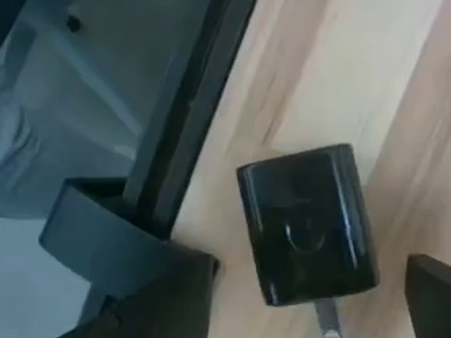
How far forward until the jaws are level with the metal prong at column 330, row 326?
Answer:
0.010 m.
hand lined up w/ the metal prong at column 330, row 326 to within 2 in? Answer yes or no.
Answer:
Yes.
